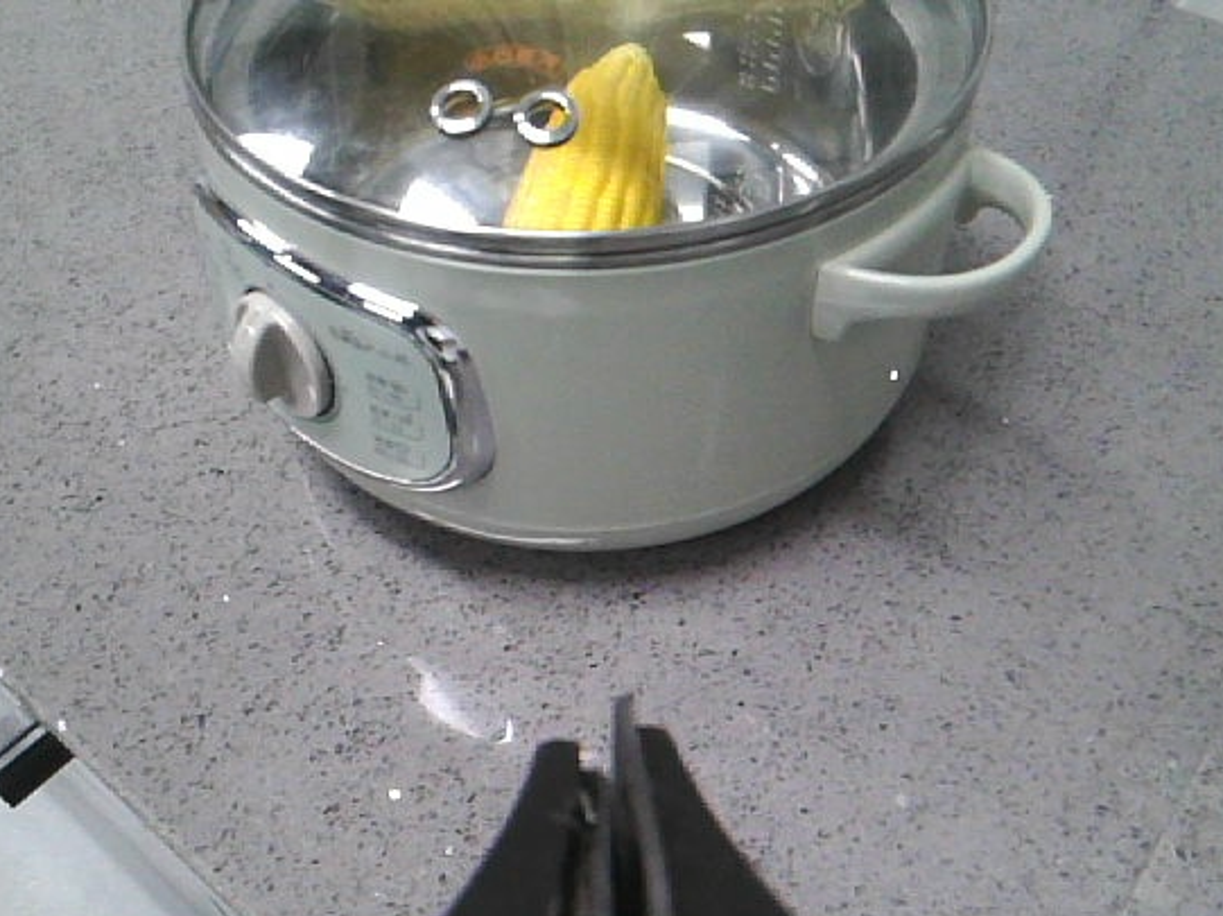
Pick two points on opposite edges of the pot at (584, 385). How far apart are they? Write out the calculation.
Physical size ≈ 23.1 cm
Opposite edges: (211, 274), (1020, 274)
Size in the image = 1020 - 211 = 809 px
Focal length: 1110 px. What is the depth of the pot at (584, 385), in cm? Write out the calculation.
Distance = focal length × physical size / size in the image = 1110 × 23.1 / 809 = 31.7 cm
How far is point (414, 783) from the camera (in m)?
0.330
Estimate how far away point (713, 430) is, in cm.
31.8
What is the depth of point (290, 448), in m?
0.416
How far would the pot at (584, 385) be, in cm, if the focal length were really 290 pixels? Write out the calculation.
Distance = focal length × physical size / size in the image = 290 × 23.1 / 809 = 8.3 cm
